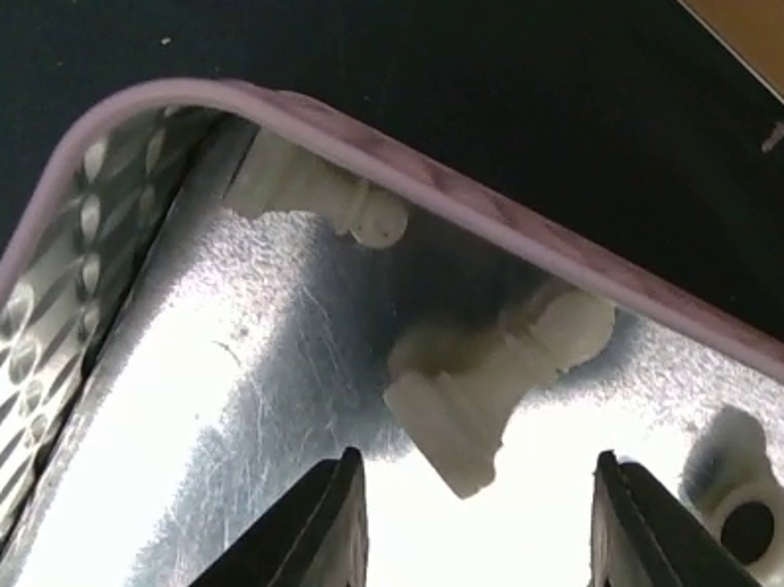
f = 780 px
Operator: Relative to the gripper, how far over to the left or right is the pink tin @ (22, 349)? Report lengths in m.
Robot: From here, 0.050 m left.
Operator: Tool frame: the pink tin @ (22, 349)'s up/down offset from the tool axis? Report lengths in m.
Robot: Roughly 0.024 m up.
